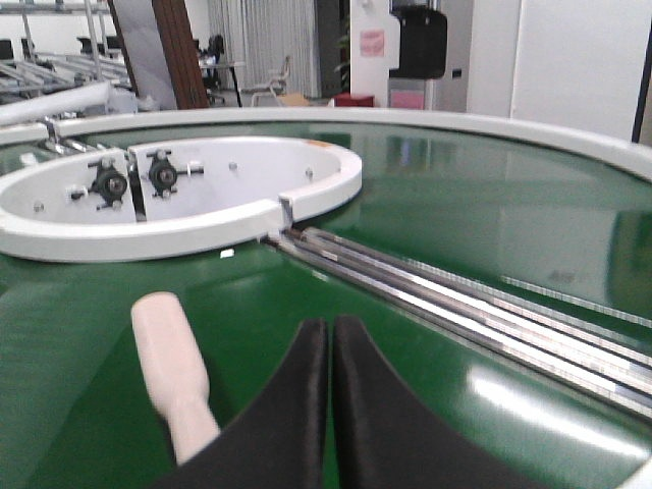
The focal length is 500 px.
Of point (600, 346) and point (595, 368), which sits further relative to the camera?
point (600, 346)

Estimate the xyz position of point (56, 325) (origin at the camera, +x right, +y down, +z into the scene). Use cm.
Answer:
(-26.0, 9.3, 48.3)

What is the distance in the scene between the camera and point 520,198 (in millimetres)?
816

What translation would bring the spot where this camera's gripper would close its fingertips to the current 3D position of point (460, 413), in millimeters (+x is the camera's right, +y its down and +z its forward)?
(94, 101, 238)

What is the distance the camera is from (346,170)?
849 millimetres

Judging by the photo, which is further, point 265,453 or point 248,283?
point 248,283

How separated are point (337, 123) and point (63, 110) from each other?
0.97m

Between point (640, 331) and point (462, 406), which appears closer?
point (462, 406)

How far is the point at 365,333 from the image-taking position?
122 millimetres

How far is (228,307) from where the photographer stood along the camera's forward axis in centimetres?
50.8

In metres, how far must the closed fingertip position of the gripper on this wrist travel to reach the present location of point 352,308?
0.38

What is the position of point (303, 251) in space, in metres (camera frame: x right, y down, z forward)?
(-0.031, 0.028, 0.637)

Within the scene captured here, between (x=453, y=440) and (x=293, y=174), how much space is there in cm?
103.3

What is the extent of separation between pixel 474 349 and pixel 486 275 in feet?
0.52

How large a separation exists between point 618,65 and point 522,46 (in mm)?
579

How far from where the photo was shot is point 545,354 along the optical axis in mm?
421

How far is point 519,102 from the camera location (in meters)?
3.28

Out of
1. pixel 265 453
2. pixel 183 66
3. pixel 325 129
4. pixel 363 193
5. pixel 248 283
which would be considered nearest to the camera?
pixel 265 453

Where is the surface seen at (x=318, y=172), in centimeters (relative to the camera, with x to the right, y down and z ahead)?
(-1.9, -11.6, 103.2)

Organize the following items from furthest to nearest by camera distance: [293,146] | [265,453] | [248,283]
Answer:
[293,146] > [248,283] > [265,453]

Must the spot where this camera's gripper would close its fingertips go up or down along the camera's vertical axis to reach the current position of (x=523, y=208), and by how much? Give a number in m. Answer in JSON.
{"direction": "up", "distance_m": 0.062}

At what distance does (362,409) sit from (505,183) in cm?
86.7

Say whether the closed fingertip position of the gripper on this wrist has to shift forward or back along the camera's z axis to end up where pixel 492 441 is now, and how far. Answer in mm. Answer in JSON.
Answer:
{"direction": "forward", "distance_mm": 212}

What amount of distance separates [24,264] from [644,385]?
655mm

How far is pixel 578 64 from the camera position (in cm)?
297.1

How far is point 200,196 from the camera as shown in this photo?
1.14 meters

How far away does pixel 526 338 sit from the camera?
0.44 metres
